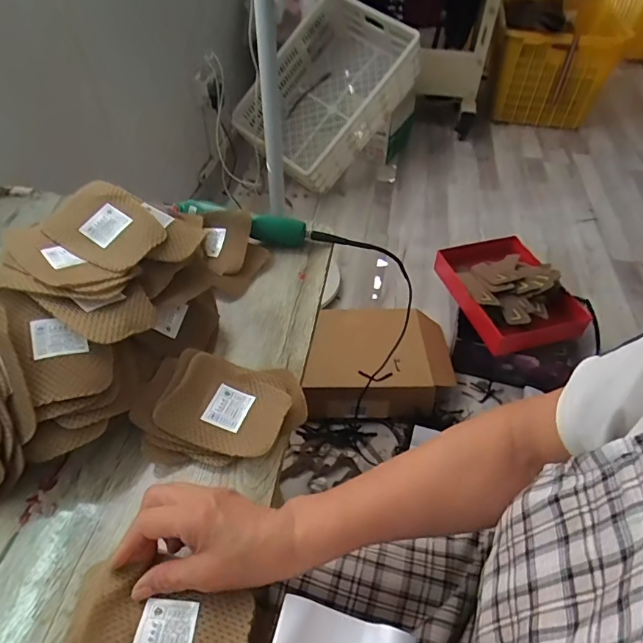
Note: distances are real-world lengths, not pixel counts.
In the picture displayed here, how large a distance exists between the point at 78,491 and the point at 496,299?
0.942m

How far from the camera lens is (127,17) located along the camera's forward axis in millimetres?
1498

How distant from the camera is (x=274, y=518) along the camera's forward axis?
34.8 cm

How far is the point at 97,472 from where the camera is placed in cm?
44.9

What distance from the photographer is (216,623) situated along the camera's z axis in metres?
0.326

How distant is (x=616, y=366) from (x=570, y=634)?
15.5 cm

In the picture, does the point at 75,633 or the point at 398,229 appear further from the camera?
the point at 398,229

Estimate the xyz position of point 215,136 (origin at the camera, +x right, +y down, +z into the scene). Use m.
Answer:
(-0.395, -0.690, 1.720)

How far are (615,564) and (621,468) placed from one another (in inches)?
1.80

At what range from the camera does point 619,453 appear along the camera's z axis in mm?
236

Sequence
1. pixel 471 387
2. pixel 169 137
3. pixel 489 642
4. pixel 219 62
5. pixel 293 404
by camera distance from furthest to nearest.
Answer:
pixel 169 137, pixel 219 62, pixel 471 387, pixel 293 404, pixel 489 642

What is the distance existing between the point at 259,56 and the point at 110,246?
701 millimetres

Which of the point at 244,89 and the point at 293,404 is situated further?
the point at 244,89

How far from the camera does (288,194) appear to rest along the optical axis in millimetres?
1813

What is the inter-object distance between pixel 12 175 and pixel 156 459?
5.856ft

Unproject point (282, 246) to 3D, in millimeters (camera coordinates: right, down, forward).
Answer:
(-59, -113, 691)

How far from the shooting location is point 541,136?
6.914 ft

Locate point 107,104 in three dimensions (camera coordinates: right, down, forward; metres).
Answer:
(-0.756, -0.766, 1.631)

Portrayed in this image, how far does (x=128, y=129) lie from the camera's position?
1665 millimetres

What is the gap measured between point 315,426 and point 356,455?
0.124 metres

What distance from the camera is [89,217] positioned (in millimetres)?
526

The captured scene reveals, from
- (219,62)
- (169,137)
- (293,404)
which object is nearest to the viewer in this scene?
(293,404)

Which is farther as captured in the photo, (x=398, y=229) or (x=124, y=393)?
(x=398, y=229)
